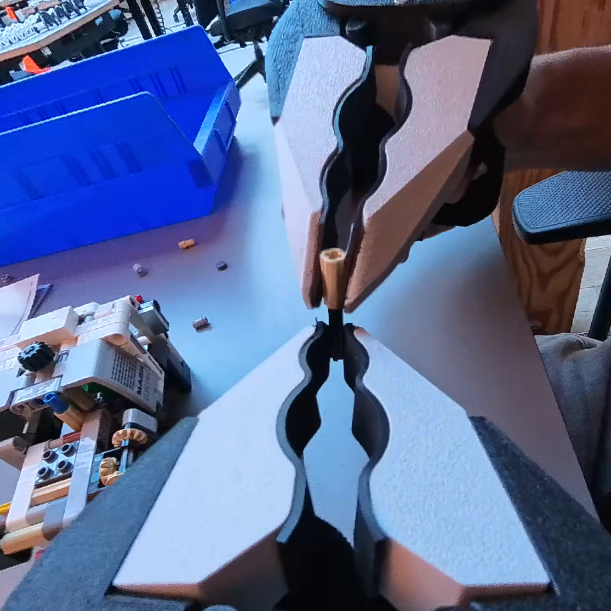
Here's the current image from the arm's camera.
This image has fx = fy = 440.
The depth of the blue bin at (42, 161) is 389 millimeters.
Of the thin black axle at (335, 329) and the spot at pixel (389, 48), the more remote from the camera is the spot at pixel (389, 48).
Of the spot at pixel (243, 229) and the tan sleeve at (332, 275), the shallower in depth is the tan sleeve at (332, 275).
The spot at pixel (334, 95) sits 156 millimeters from the camera.
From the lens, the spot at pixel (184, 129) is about 566 millimeters away.
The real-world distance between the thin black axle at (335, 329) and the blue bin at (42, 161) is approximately 350 millimeters.
